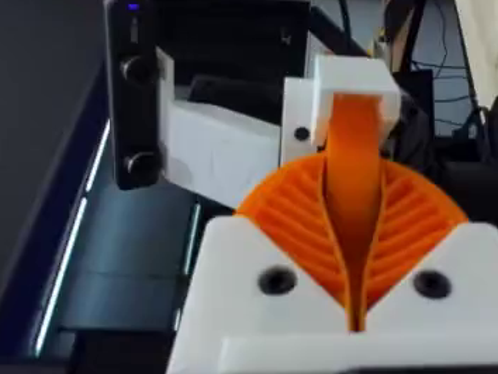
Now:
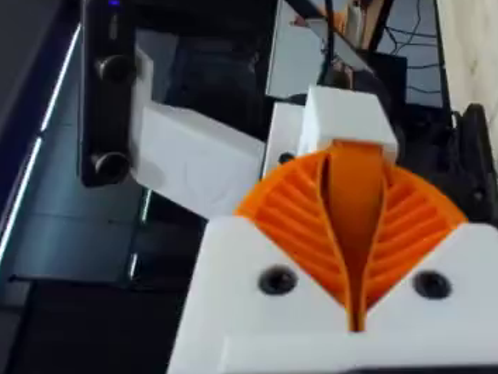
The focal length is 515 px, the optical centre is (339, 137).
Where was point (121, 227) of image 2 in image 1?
[165, 281]
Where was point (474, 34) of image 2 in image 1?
[495, 31]
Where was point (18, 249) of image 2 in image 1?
[68, 306]
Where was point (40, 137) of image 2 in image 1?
[84, 198]
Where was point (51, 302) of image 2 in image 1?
[97, 354]
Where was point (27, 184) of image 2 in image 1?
[74, 242]
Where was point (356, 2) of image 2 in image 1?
[382, 38]
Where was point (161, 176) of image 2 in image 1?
[189, 173]
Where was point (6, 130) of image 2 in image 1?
[53, 187]
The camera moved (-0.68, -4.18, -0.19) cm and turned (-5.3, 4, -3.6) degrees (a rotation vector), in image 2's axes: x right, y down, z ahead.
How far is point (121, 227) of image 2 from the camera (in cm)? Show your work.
Match in image 1: (165, 281)
Lens distortion: small
With the camera's turn undone = (165, 281) rotated by (5.3, -4, 3.6) degrees = (121, 222)
Shift in y = 222 - 227 = -5 px, too small to triangulate
Depth by eye ≈ 271.2 cm
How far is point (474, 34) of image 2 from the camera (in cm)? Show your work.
Match in image 1: (495, 31)
Lens distortion: small
With the camera's turn undone = (495, 31) rotated by (5.3, -4, 3.6) degrees = (467, -8)
Shift in y = -8 - 34 = -42 px
Pixels from centre = -8 - 137 = -145 px
Depth = (focal length * move down - pixels from centre * move ahead) / shift = (515 * (-4.18) - (-145) * (-0.19)) / (-42) = (-2152.7 - 27.55) / (-42) = -2180.25 / (-42) = 51.9 cm
